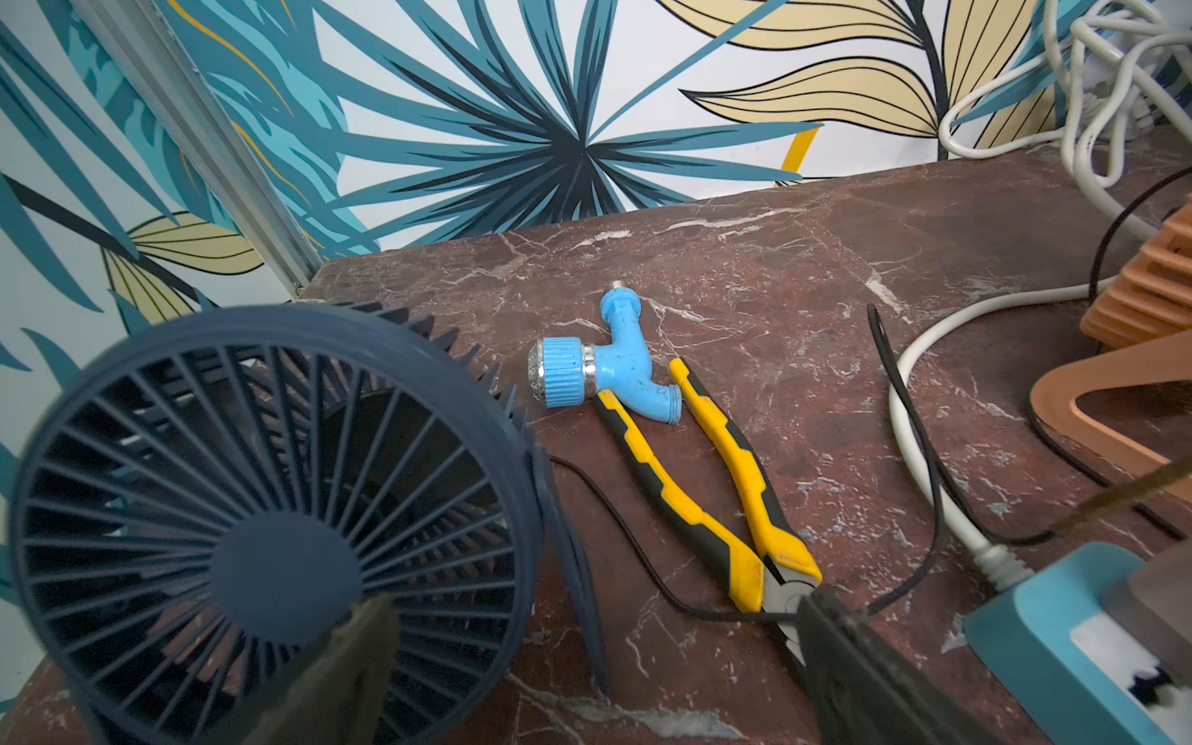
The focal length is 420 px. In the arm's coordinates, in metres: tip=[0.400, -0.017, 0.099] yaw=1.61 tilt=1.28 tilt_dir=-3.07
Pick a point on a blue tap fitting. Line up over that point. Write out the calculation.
Blue tap fitting: at (573, 368)
Going straight down, the gripper lands at: (620, 698)
Error right in the picture ≈ -0.017 m
Error up in the picture ≈ 0.132 m
Picture right, in the arm's axes = (cos(yaw), sin(yaw)) = (cos(1.61), sin(1.61)) = (-0.039, 0.999)
Picture up, in the arm's axes = (-sin(yaw), cos(yaw)) = (-0.999, -0.039)
Move = error right × picture right + error up × picture up = -0.017 × (-0.039, 0.999) + 0.132 × (-0.999, -0.039) = (-0.131, -0.022) m
New position = tip + move = (0.400, -0.017) + (-0.131, -0.022) = (0.269, -0.039) m
Distance to move = √((-0.131)² + (-0.022)²) = 0.133 m
Lined up to begin with (within 0.02 m)? 0.133 ≥ 0.02, so no
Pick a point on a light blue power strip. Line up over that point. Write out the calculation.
Light blue power strip: at (1020, 629)
Going straight down, the gripper lands at: (620, 698)
Error right in the picture ≈ 0.131 m
Error up in the picture ≈ 0.009 m
Picture right, in the arm's axes = (cos(yaw), sin(yaw)) = (cos(1.61), sin(1.61)) = (-0.039, 0.999)
Picture up, in the arm's axes = (-sin(yaw), cos(yaw)) = (-0.999, -0.039)
Move = error right × picture right + error up × picture up = 0.131 × (-0.039, 0.999) + 0.009 × (-0.999, -0.039) = (-0.014, 0.131) m
New position = tip + move = (0.400, -0.017) + (-0.014, 0.131) = (0.386, 0.114) m
Distance to move = √((-0.014)² + 0.131²) = 0.132 m
Lined up to begin with (within 0.02 m)? 0.132 ≥ 0.02, so no
